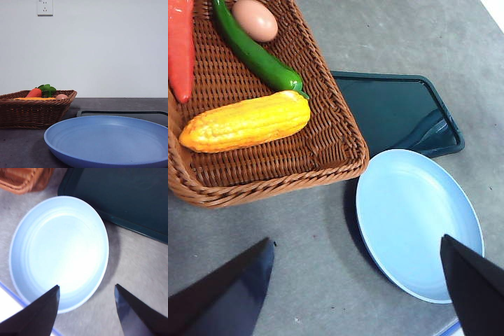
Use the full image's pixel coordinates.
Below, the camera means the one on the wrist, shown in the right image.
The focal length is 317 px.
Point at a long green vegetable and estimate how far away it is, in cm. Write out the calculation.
Pixel: (255, 57)
Edges: (245, 64), (262, 47)
Span in pixels = √((262 - 245)² + (64 - 47)²) = 24 px
True span ≈ 2.9 cm
Depth = focal length × true span / span in pixels = 317 × 2.9 / 24 = 38.3 cm
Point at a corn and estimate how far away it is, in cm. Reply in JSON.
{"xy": [244, 122], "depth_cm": 29.6}
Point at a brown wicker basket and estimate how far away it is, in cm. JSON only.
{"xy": [272, 187], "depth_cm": 27.0}
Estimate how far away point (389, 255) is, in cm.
37.6
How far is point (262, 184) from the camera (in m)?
0.267
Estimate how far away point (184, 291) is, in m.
0.084
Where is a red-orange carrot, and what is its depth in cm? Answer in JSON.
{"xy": [177, 42], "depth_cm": 31.8}
